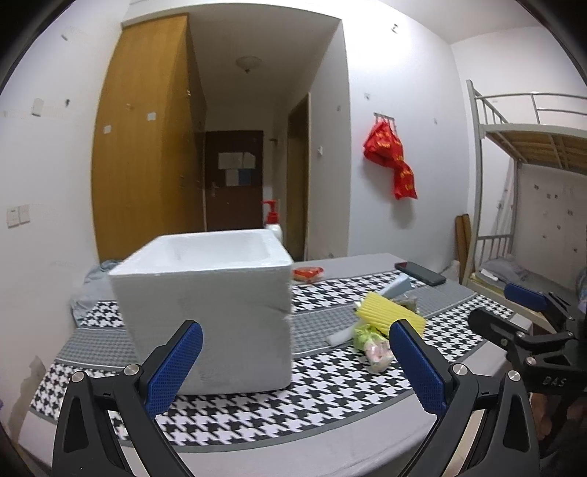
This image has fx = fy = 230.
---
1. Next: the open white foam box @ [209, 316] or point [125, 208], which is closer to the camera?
The open white foam box @ [209, 316]
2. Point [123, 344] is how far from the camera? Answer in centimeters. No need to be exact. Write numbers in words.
Twenty-eight centimetres
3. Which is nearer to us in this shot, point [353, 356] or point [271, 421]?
Point [271, 421]
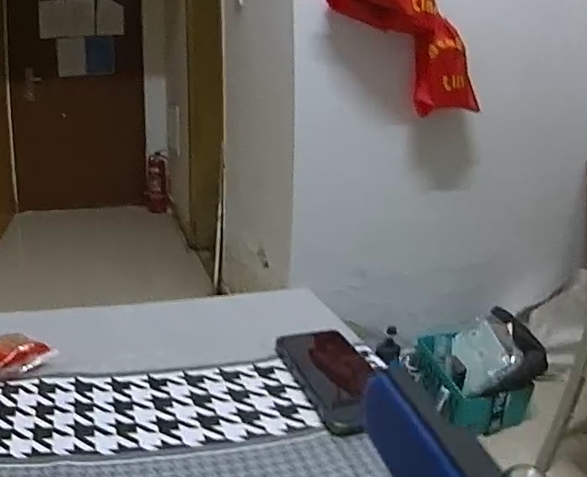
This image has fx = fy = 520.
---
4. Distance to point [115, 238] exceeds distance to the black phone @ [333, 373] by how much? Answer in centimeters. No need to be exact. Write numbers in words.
Two hundred seventy centimetres
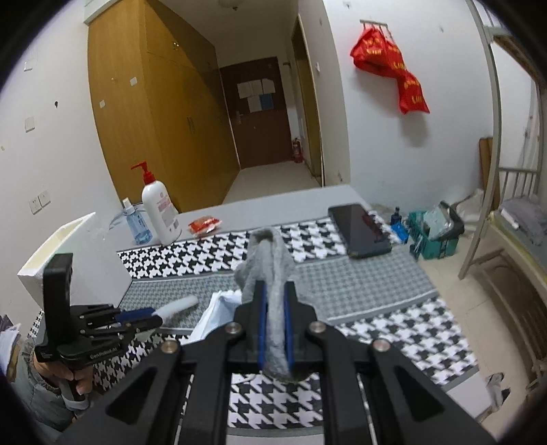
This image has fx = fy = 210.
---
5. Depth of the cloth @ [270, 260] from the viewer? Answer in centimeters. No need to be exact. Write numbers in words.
Twelve centimetres
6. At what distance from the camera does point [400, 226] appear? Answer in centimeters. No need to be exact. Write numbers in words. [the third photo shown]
One hundred thirty-one centimetres
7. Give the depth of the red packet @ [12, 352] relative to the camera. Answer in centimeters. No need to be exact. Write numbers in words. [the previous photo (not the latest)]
Forty-five centimetres
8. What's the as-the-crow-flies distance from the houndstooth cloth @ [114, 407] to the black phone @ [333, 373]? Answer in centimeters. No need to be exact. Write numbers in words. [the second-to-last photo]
Twenty-one centimetres
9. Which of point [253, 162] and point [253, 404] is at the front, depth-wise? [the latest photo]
Point [253, 404]
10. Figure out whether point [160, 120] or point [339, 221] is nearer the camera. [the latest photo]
Point [339, 221]
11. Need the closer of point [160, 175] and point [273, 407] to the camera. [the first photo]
Point [273, 407]
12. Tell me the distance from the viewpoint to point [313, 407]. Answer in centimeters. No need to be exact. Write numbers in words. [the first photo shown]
Twenty-one centimetres
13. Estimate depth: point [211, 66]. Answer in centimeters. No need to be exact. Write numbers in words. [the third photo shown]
Two hundred forty centimetres
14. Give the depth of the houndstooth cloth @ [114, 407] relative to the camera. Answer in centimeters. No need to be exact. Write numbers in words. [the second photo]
Forty-three centimetres
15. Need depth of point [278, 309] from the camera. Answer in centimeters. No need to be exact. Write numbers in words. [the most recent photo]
Ten centimetres
